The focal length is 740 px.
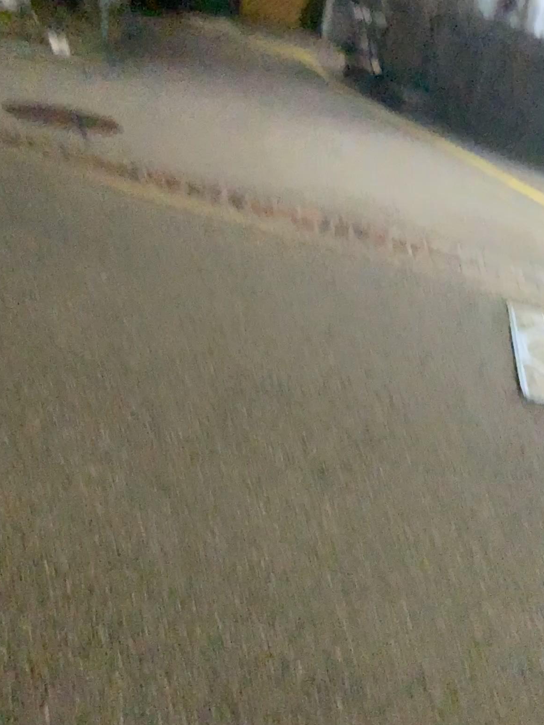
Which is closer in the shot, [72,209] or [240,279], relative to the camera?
[240,279]

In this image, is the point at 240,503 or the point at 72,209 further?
the point at 72,209

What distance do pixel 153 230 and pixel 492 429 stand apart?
95.5 inches

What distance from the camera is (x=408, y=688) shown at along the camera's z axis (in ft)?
6.40

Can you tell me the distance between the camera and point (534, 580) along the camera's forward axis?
2.42 meters

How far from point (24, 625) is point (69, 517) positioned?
1.36 ft

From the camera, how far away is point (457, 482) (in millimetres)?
2825

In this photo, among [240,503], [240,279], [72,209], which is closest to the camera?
[240,503]

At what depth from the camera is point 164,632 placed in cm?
194

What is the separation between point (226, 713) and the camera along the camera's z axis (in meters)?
1.77

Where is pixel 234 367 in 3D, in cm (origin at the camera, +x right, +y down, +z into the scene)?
(-17, 2, 326)

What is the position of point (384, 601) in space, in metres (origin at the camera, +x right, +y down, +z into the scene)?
(0.33, 0.70, 2.20)

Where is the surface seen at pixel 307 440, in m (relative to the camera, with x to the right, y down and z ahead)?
(0.14, 0.30, 2.88)

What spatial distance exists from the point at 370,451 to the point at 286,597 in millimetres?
898

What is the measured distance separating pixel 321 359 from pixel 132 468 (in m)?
1.27

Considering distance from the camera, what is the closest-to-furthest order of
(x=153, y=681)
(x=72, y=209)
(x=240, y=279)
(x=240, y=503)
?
(x=153, y=681) → (x=240, y=503) → (x=240, y=279) → (x=72, y=209)

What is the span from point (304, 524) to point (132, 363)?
109cm

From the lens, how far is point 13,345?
9.91ft

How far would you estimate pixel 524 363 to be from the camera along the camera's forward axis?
3.83 m

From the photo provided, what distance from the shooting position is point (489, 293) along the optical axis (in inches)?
186

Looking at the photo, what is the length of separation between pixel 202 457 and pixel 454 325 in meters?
2.06

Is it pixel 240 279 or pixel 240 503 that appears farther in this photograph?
pixel 240 279

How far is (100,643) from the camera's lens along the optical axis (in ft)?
6.13
